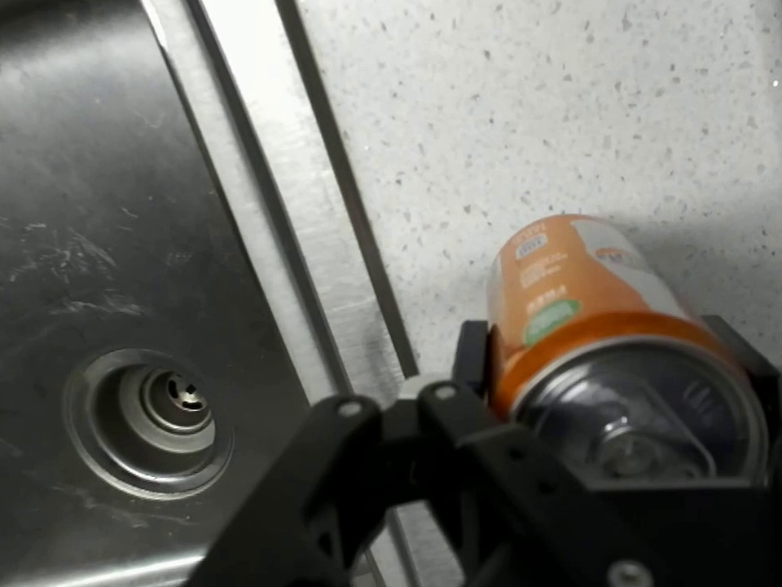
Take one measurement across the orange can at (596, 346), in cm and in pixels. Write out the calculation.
Actual size ≈ 5.2 cm
Edge pixels: (491, 347), (724, 345)
Size in pixels = √((724 - 491)² + (347 - 345)²) = 233 px
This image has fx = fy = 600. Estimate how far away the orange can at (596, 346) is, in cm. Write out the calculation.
Depth = focal length × actual size / size in pixels = 600 × 5.2 / 233 = 13.4 cm
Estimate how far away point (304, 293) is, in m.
0.23
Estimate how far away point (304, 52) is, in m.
0.21
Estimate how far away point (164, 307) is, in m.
0.36
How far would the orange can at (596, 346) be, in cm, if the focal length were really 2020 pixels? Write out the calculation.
Depth = focal length × actual size / size in pixels = 2020 × 5.2 / 233 = 45.1 cm
